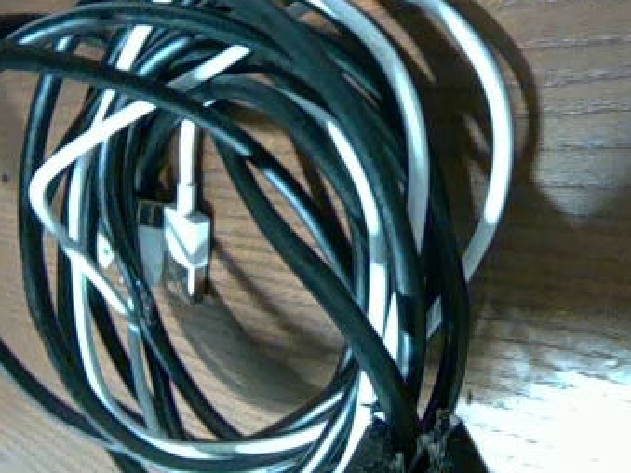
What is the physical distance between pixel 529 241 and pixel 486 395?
3.4cm

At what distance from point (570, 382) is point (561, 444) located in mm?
14

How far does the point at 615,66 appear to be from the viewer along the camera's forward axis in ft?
0.28

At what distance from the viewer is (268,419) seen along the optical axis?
0.551 ft

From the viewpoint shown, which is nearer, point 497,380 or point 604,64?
point 604,64

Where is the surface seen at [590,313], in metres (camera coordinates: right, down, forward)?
(0.047, 0.013, 0.098)

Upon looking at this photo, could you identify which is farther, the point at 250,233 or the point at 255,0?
the point at 250,233

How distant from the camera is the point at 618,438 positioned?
99 millimetres

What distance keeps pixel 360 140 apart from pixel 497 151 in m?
0.02

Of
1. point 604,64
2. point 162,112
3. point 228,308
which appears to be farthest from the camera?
point 228,308

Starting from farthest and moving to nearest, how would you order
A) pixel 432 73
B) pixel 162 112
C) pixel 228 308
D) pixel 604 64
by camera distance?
pixel 228 308
pixel 162 112
pixel 432 73
pixel 604 64

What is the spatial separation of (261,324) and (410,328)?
0.234 ft

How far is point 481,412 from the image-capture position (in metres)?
0.12

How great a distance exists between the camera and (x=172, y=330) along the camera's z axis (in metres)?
0.19

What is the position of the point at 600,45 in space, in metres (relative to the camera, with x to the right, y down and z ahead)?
(0.043, -0.029, 0.087)

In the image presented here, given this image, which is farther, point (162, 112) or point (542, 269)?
point (162, 112)

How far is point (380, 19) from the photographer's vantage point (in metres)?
0.11

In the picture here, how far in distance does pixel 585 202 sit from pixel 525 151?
0.01m

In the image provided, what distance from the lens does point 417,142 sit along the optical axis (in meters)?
0.10

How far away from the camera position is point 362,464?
0.257 feet

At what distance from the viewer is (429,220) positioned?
0.326 feet

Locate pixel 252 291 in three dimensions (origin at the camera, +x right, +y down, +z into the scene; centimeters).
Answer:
(-1.5, 1.4, 15.9)

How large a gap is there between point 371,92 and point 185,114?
0.112ft
